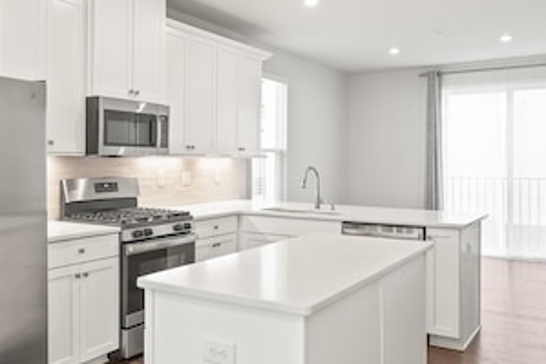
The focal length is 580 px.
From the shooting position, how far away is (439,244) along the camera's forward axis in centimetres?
422

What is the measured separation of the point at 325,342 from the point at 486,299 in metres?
4.45

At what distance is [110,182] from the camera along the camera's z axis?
4399mm

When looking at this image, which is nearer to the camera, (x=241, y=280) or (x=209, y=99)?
(x=241, y=280)

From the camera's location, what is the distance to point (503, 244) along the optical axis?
829 cm

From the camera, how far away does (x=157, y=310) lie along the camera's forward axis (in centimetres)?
202

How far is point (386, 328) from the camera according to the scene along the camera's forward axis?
2.44m

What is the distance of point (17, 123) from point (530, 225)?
711 cm

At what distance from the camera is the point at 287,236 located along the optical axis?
4759 millimetres

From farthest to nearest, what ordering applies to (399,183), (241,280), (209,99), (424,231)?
(399,183), (209,99), (424,231), (241,280)

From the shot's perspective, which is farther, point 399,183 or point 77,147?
point 399,183

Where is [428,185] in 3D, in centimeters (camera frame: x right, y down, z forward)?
(216, 5, 862)

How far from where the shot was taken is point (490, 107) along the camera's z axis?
27.5 ft

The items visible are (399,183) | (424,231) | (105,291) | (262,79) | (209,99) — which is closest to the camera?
(105,291)

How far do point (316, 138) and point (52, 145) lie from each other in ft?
16.6

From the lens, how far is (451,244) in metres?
4.18

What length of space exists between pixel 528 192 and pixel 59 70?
258 inches

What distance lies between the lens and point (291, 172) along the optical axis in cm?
746

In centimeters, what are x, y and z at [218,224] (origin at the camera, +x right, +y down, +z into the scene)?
(-46, 34, 472)

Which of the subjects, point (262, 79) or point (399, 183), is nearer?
point (262, 79)

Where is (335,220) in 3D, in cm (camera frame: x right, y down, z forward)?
(46, 29, 455)

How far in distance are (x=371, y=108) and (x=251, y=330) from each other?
7586 millimetres

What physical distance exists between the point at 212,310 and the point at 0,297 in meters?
1.37
